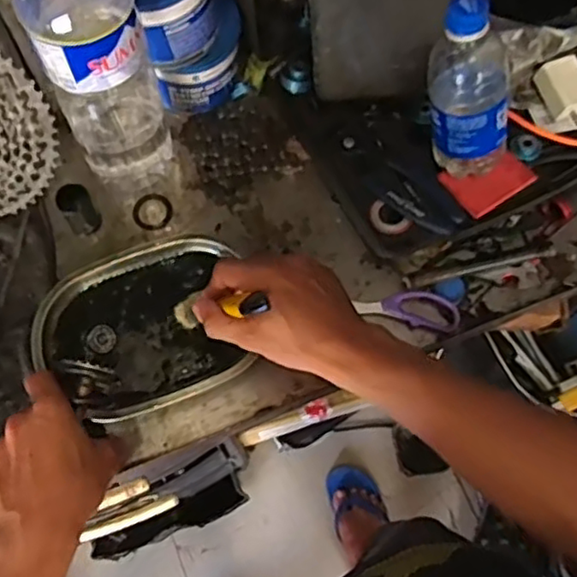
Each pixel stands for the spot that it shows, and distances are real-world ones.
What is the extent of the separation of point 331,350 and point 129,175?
309mm

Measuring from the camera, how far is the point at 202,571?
1.344m

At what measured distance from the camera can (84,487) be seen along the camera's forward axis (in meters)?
0.433

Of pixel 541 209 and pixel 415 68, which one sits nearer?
pixel 415 68

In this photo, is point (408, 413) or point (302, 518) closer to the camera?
point (408, 413)

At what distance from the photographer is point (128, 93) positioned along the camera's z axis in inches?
27.14

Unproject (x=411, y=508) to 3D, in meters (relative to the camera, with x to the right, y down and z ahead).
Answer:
(0.251, 0.456, 1.390)

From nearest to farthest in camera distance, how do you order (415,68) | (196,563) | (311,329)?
(311,329)
(415,68)
(196,563)

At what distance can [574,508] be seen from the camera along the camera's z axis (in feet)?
1.403

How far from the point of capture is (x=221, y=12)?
628mm

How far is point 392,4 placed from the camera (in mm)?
584

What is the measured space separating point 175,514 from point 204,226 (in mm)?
729

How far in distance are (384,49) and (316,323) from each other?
27.3cm

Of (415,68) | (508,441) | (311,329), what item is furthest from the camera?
(415,68)

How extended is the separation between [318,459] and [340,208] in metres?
0.896

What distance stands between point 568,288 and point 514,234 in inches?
2.93

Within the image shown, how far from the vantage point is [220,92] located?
704 millimetres

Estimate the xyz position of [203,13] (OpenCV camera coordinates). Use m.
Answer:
(-0.078, -0.247, 0.589)

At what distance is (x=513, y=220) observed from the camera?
649mm

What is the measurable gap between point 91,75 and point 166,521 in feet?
2.968

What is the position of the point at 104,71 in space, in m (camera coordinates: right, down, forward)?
(-0.141, -0.165, 0.494)

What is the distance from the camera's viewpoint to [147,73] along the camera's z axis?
2.057ft
